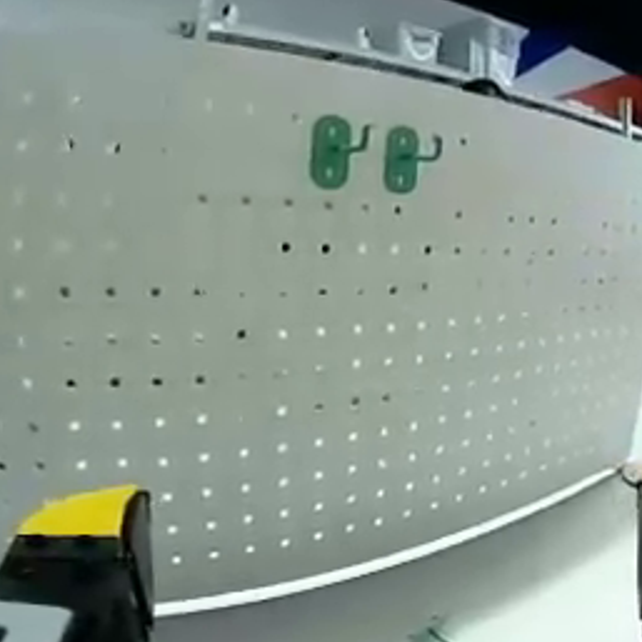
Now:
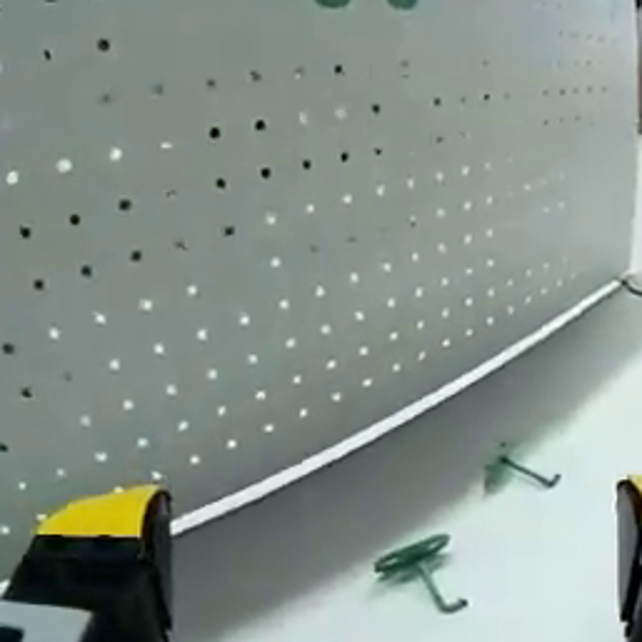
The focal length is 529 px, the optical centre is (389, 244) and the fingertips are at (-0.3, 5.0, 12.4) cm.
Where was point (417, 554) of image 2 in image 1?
out of view
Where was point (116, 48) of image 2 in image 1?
[130, 197]
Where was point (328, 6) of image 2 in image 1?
[324, 186]
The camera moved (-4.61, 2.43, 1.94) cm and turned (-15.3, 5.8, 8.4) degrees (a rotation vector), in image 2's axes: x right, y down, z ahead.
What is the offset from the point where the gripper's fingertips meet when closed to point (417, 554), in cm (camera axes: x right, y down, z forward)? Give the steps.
Match in image 1: out of view, so can't triangulate
Estimated depth ≈ 25.2 cm
Right of the camera ≈ 1.6 cm
Down from the camera ≈ 16.8 cm
Offset = (right, down, depth) − fingertips = (1.6, 16.8, 25.2) − (-0.3, 5.0, 12.4) = (1.9, 11.8, 12.8) cm
If I closed now, would that point be between the fingertips? no
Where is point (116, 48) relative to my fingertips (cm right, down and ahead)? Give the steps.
Match in image 1: (130, 197)
Lens distortion: too large to triangulate
Estimated depth ≈ 20.9 cm
Right of the camera ≈ -12.6 cm
Down from the camera ≈ -9.0 cm
Offset = (right, down, depth) − fingertips = (-12.6, -9.0, 20.9) − (-0.3, 5.0, 12.4) = (-12.3, -14.0, 8.5) cm
If I closed now, would that point be between the fingertips? no
